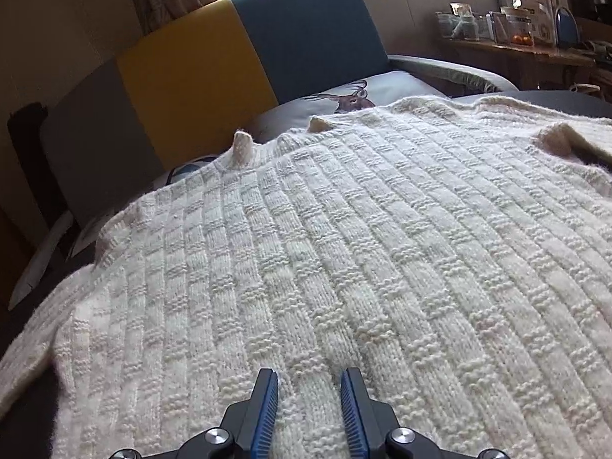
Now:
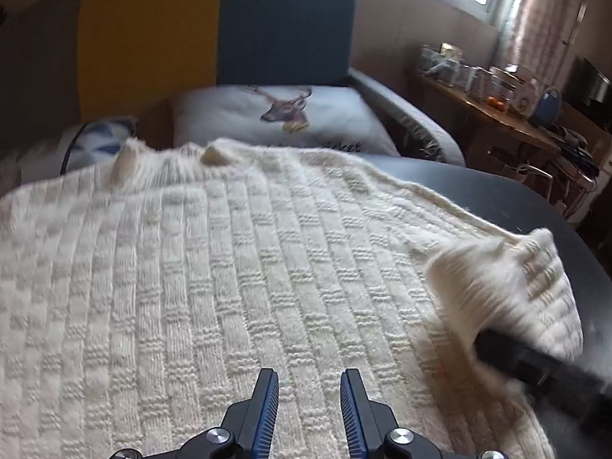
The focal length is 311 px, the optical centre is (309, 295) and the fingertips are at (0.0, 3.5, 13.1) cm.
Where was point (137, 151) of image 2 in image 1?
[250, 138]
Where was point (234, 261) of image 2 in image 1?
[375, 175]
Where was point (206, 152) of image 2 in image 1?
[311, 124]
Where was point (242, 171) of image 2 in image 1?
[348, 128]
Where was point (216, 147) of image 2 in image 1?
[318, 118]
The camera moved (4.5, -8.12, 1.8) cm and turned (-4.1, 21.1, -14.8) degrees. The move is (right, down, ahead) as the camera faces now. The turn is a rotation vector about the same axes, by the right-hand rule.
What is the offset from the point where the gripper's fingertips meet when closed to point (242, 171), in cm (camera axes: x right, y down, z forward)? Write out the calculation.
Same point in image 1: (348, 128)
Lens distortion: too large to triangulate
Depth ≈ 27.2 cm
Right of the camera ≈ -6.3 cm
Down from the camera ≈ -11.7 cm
Offset = (right, down, depth) − fingertips = (-6.3, -11.7, 27.2) − (0.0, 3.5, 13.1) = (-6.3, -15.2, 14.1) cm
Would closing now pinch that exact spot? no
